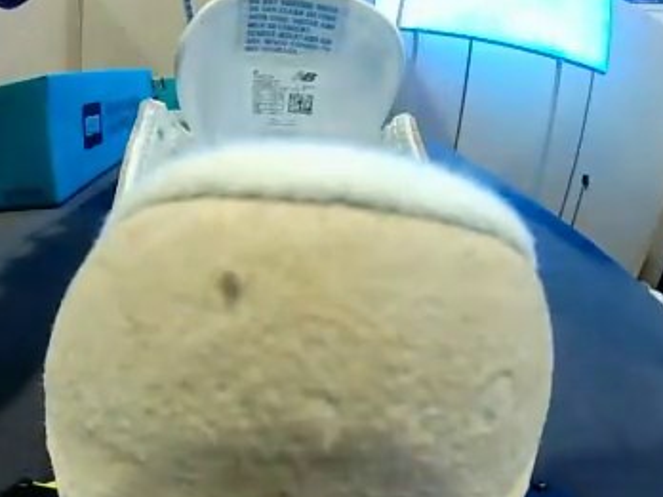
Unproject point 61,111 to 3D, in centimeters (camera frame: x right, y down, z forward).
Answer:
(-26.8, -15.4, 33.1)

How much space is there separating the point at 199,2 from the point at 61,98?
2.169m

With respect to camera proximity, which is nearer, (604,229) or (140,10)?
(140,10)

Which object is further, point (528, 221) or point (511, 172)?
point (511, 172)

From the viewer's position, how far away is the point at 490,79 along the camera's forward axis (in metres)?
1.963

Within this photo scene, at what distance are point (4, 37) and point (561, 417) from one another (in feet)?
9.446

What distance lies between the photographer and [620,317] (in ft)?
0.936

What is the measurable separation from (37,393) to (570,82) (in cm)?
260.8

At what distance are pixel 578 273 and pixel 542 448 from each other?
0.263 meters

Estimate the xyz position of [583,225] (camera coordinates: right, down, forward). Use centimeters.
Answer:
(162.9, -20.7, 223.6)

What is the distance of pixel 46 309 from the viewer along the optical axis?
19.4cm

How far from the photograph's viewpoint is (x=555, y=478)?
135 mm

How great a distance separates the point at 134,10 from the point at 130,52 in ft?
0.964

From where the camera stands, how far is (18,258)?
0.246 meters

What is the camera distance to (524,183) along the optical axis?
217.6 centimetres

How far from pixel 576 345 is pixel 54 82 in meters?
0.496

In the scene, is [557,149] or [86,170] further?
[557,149]

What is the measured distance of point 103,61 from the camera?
216.1 centimetres

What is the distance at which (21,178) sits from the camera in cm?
32.4

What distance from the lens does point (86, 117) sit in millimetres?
394

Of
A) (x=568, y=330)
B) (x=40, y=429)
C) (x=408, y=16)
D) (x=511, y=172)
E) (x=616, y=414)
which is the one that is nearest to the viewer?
(x=40, y=429)

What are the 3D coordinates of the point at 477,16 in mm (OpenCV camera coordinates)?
(643, -1016, 1450)

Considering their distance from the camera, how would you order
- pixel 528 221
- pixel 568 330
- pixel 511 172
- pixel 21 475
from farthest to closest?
pixel 511 172 → pixel 528 221 → pixel 568 330 → pixel 21 475
